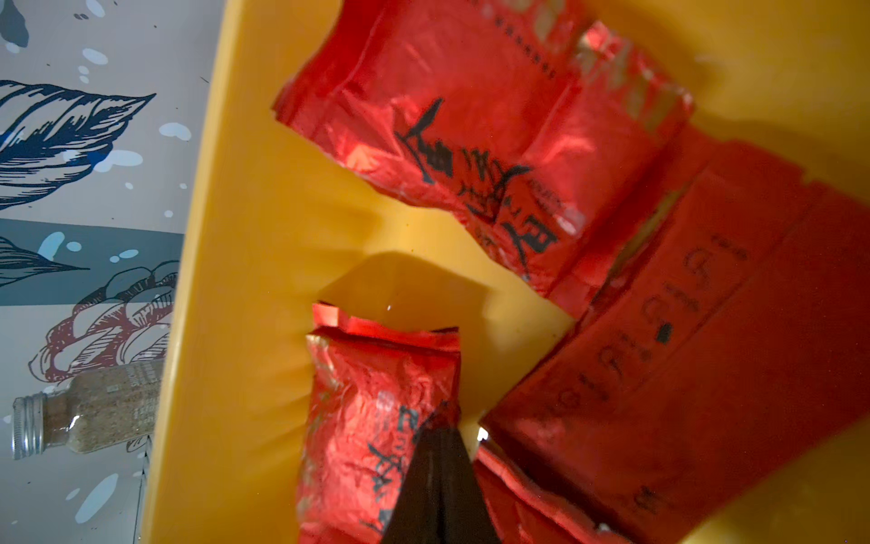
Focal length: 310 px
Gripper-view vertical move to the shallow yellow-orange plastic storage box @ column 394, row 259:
up
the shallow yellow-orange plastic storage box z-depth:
12.6cm
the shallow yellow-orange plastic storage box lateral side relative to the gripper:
left
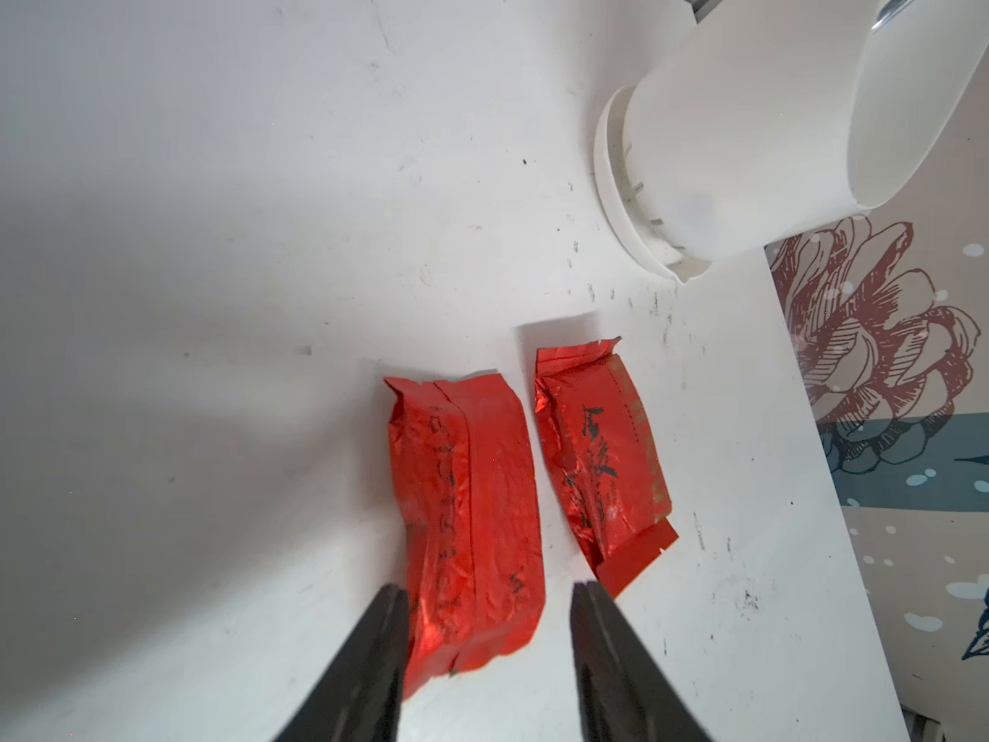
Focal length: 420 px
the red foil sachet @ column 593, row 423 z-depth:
17.9cm
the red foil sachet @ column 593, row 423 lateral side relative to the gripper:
right
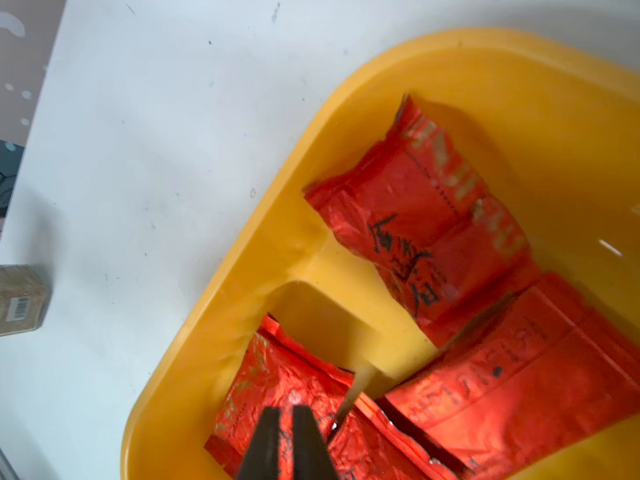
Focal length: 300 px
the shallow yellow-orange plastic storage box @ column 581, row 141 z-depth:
9.7cm
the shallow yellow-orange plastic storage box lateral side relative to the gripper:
right
